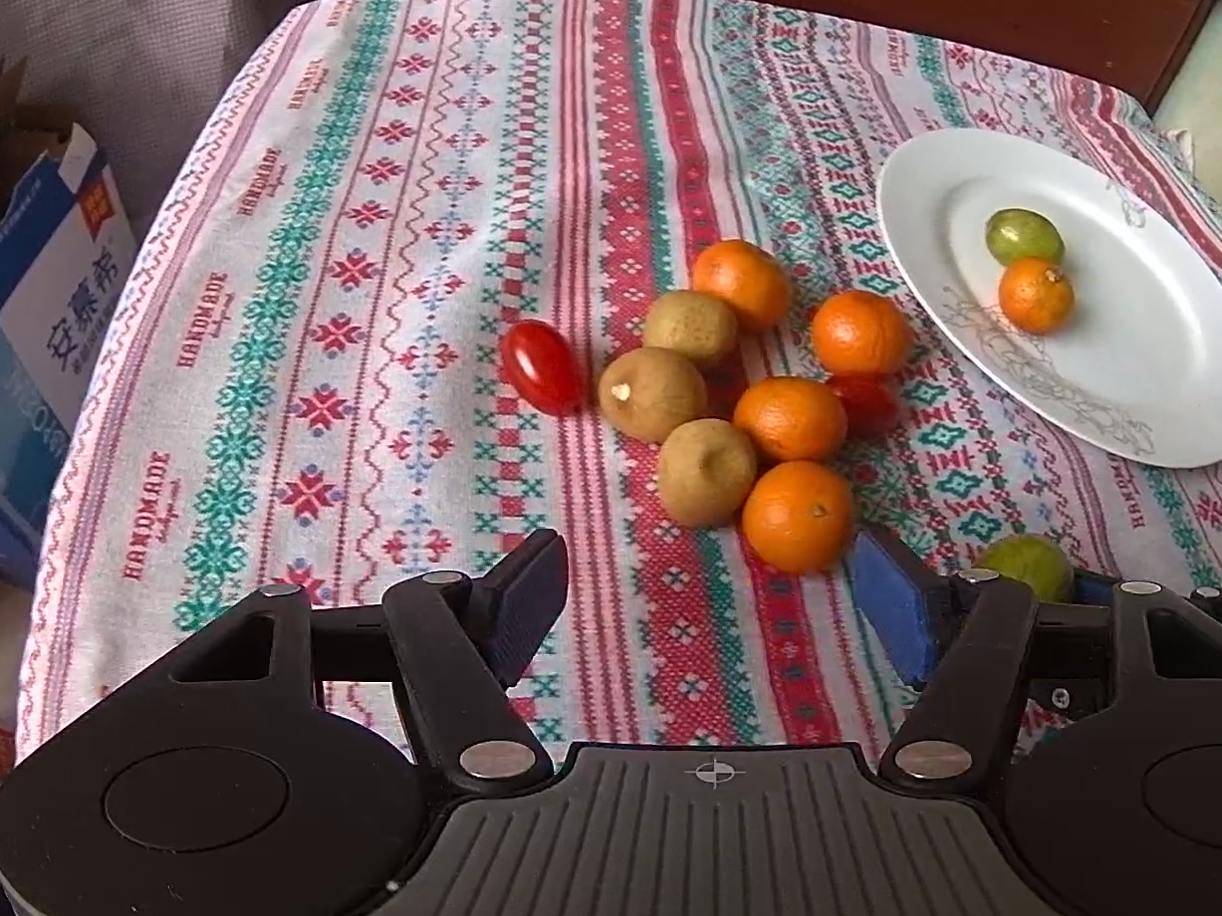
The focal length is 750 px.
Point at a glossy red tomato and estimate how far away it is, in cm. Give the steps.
Position in the image: (536, 356)
Edge pixels: (508, 330), (577, 405)
Size in the image = sqrt((577 - 508)^2 + (405 - 330)^2) = 102 px
Physical size ≈ 3.0 cm
Depth = focal length * physical size / size in the image = 750 * 3.0 / 102 = 22.1 cm
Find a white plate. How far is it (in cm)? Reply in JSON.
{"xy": [1150, 370], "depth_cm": 28.4}
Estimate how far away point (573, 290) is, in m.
0.248
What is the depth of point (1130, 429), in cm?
24.7
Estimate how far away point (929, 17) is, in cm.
41.7
